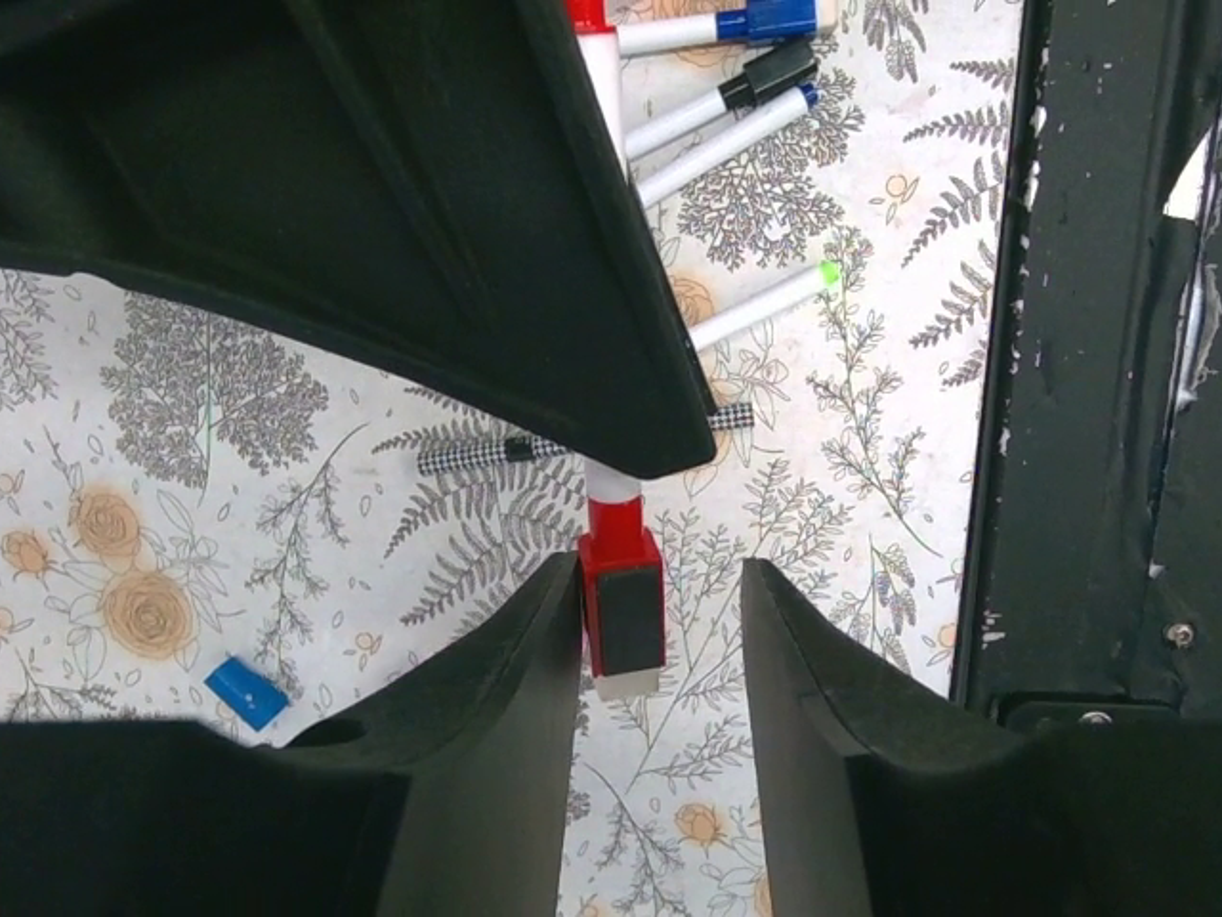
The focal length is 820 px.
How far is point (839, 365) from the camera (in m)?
0.306
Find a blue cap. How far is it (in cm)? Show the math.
Pixel: (243, 688)
Endpoints: (221, 665), (272, 717)
Apparent size = sqrt((272 - 221)^2 + (717 - 665)^2) = 73 px
Real size: about 3.0 cm
Depth = focal length * real size / apparent size = 820 * 3.0 / 73 = 33.7 cm
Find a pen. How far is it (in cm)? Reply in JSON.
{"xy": [789, 106], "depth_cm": 27.9}
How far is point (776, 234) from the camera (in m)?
0.297
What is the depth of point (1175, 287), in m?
0.294
